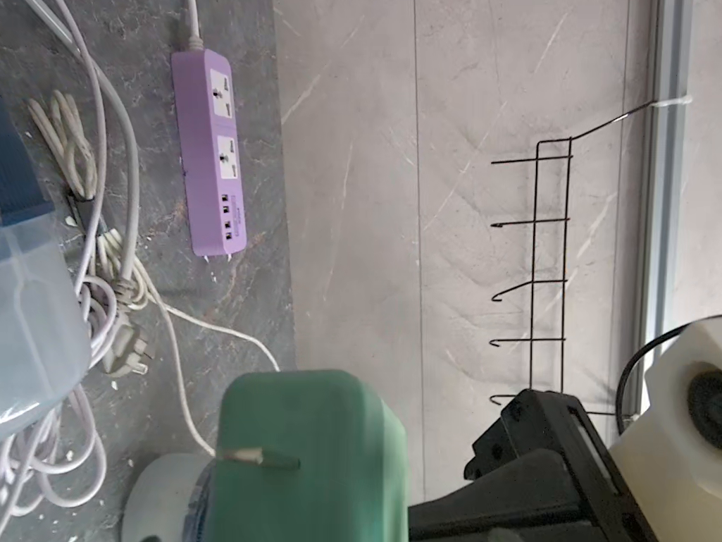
width across the purple power strip (m): 0.05
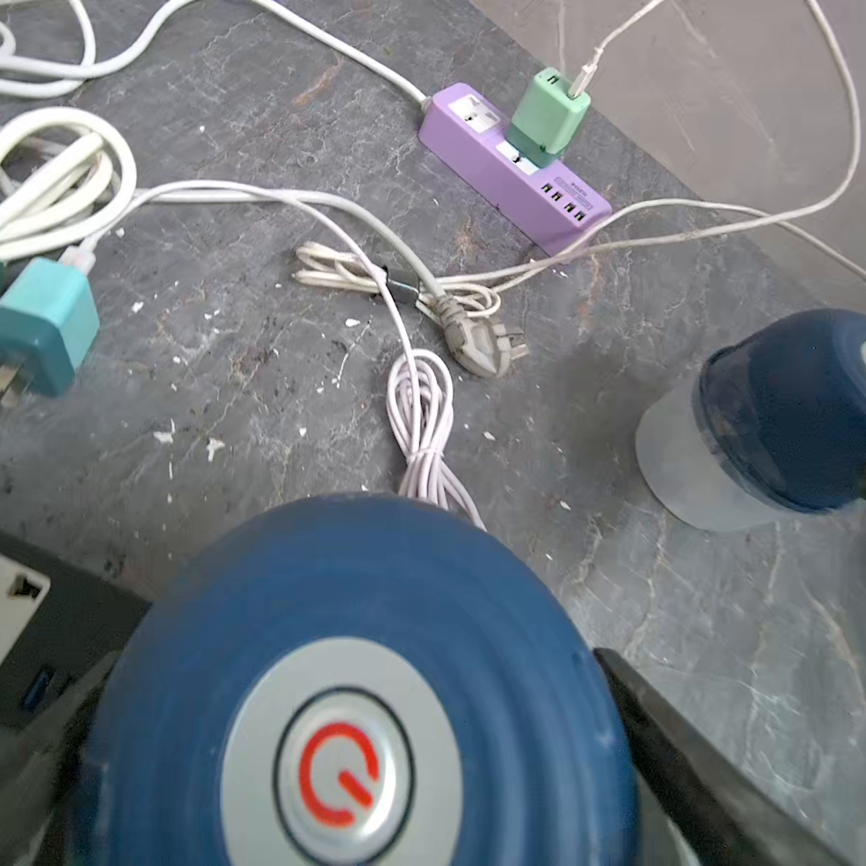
width across the plug at (548, 115) (m): 0.04
